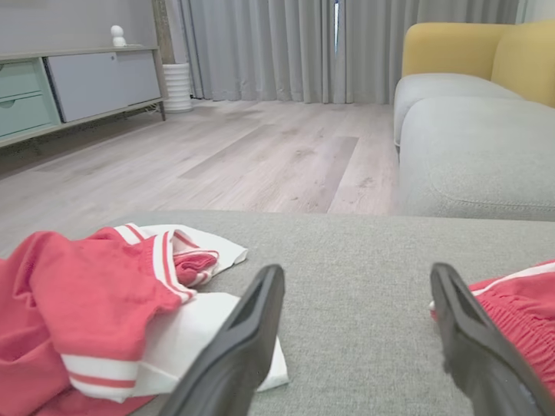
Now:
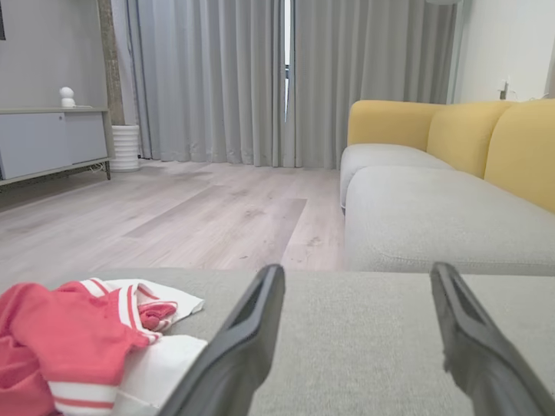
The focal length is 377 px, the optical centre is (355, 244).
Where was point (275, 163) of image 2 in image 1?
[325, 99]
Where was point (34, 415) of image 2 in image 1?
[49, 389]
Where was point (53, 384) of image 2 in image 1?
[65, 356]
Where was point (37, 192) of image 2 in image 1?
[98, 134]
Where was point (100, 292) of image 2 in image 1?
[136, 239]
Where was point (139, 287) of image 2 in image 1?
[176, 234]
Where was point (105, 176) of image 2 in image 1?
[160, 118]
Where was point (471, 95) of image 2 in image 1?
[547, 12]
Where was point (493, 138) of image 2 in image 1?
out of view
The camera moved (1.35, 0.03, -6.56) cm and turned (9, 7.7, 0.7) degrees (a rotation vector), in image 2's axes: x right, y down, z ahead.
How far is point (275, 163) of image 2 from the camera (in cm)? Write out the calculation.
Match in image 1: (325, 99)
Lens distortion: small
Corrected for the turn = (325, 99) rotated by (-9, -7.7, -0.7) degrees = (274, 162)
Parallax in x = 274 - 275 = -1 px, too small to triangulate
Depth by eye ~ 378.5 cm
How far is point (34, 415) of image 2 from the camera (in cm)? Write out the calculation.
Match in image 1: (49, 389)
Lens distortion: too large to triangulate
Depth by eye ~ 21.5 cm
